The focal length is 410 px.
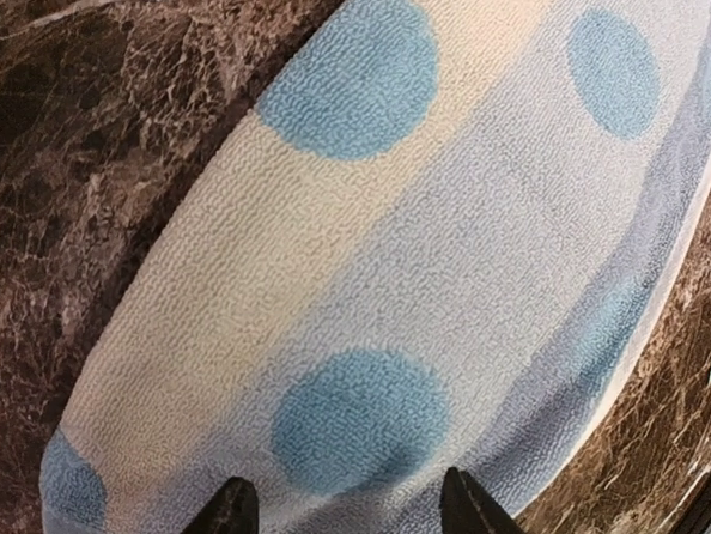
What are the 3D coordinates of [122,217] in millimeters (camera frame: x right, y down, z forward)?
(-57, -12, 89)

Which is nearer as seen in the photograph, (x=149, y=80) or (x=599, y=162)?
(x=149, y=80)

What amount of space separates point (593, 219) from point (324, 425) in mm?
95

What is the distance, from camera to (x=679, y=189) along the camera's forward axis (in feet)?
0.378

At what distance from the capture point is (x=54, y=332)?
8.8 centimetres

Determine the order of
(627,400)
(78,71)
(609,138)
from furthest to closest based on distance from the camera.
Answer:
1. (627,400)
2. (609,138)
3. (78,71)

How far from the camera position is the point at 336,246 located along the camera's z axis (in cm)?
9.3

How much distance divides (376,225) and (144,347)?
62 millimetres

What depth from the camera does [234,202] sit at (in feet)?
0.284

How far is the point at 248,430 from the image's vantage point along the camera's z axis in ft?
0.307

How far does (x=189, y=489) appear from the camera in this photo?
3.58 inches

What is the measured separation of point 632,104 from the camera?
10.6 centimetres

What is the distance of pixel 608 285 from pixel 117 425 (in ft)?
0.475

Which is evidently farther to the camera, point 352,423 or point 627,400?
point 627,400

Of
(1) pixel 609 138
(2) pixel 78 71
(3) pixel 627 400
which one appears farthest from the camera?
(3) pixel 627 400

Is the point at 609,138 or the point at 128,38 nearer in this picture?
the point at 128,38

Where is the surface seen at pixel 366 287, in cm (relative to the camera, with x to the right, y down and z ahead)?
(0.3, 0.5, 9.6)

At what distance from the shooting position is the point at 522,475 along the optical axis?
10.7 cm

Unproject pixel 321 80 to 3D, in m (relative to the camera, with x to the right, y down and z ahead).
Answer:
(-0.007, -0.042, 0.086)

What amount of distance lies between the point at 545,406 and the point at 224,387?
92 mm

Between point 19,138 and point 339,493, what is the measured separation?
13.0 centimetres

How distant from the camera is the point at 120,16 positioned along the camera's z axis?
3.20 inches

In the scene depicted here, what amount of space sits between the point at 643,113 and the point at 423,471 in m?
0.133
